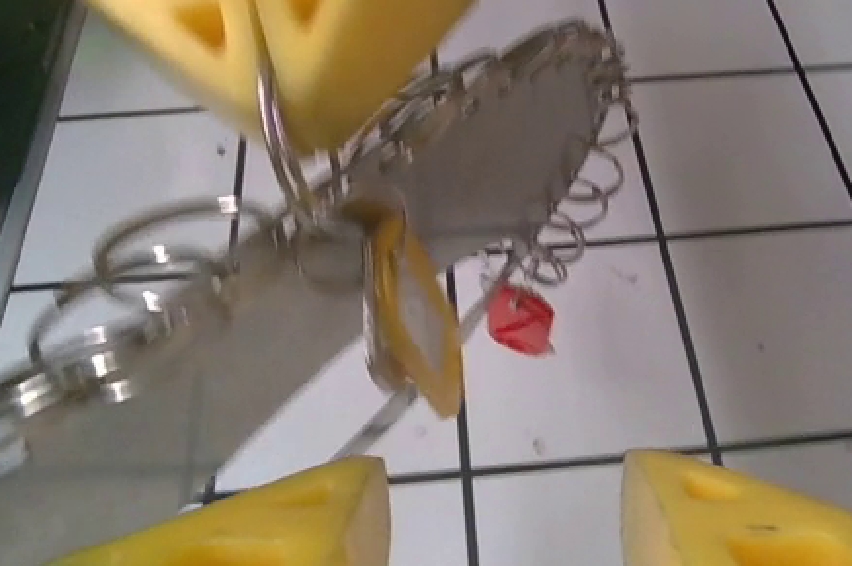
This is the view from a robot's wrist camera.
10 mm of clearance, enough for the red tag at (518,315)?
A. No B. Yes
A
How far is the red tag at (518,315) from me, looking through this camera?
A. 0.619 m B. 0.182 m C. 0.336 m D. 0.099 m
C
